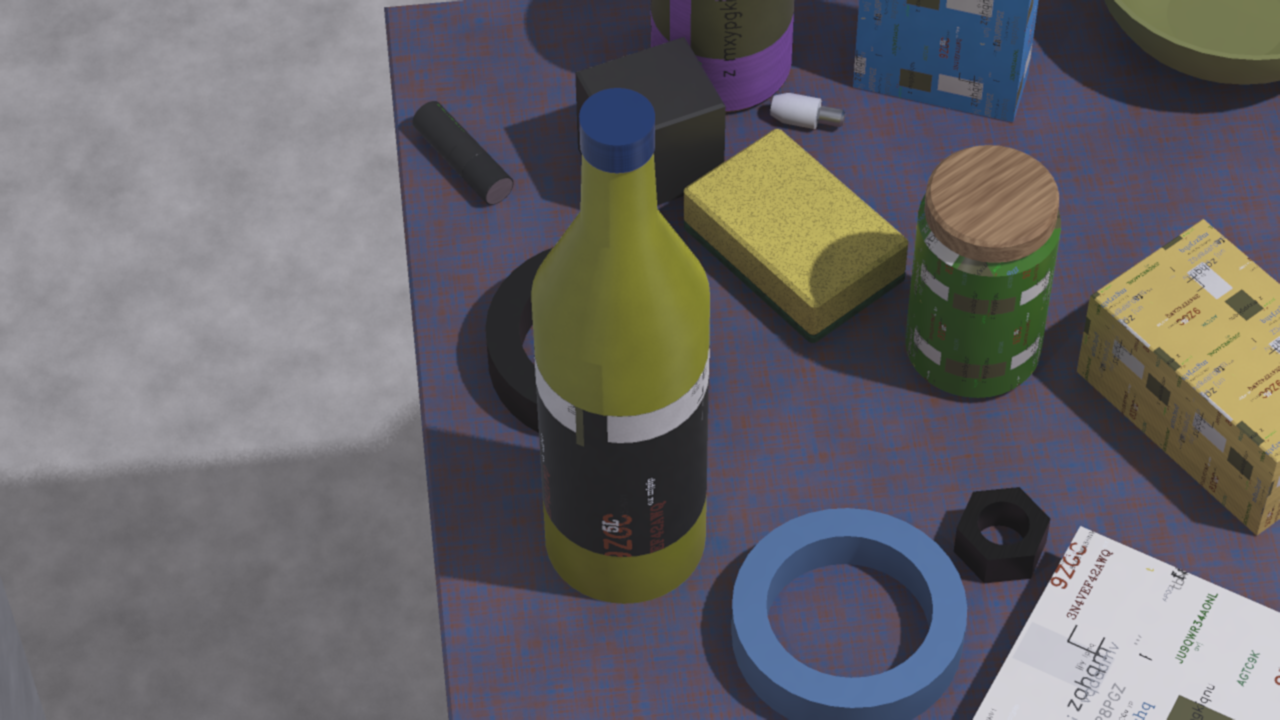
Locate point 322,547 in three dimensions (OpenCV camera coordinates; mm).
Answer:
(-256, 151, 2519)

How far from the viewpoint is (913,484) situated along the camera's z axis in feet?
4.896

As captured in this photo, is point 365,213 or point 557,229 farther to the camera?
point 365,213

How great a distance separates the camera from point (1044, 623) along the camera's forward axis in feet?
4.641

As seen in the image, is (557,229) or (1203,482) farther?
(557,229)

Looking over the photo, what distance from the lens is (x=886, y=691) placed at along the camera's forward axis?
4.582 ft

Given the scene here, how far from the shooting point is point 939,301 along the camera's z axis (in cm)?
146.8

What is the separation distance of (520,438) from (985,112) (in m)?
0.313

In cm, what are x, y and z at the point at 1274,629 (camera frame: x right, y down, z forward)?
(28.7, 12.2, 141.2)

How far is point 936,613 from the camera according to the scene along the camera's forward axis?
1421mm

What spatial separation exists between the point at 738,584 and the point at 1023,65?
13.54 inches

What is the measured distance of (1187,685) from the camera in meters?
1.395

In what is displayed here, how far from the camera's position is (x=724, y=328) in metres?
1.549

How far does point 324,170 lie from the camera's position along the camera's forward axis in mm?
2755

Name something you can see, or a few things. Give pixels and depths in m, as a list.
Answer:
- bottle (622,373): 1.308 m
- nut (1006,514): 1.469 m

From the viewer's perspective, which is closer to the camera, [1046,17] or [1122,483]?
[1122,483]

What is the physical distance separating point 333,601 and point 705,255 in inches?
38.75

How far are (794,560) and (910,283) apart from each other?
0.187 metres
